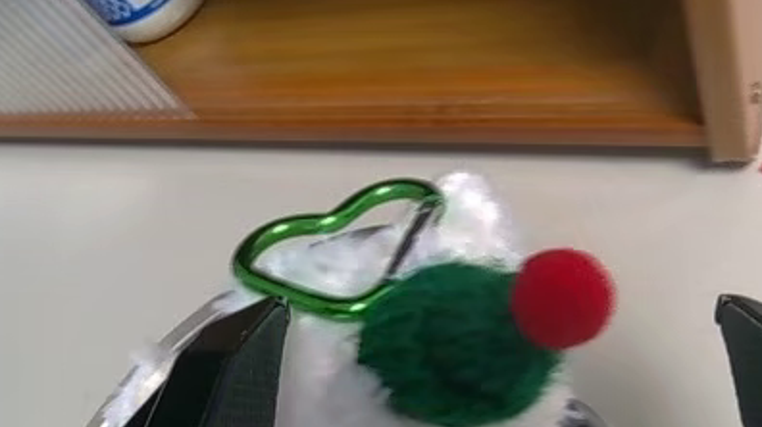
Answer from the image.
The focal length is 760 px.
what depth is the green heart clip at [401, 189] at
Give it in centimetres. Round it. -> 14 centimetres
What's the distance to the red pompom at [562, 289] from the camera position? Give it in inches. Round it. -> 5 inches
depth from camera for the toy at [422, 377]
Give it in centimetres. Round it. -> 13 centimetres
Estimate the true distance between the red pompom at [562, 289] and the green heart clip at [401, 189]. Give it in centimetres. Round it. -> 4 centimetres
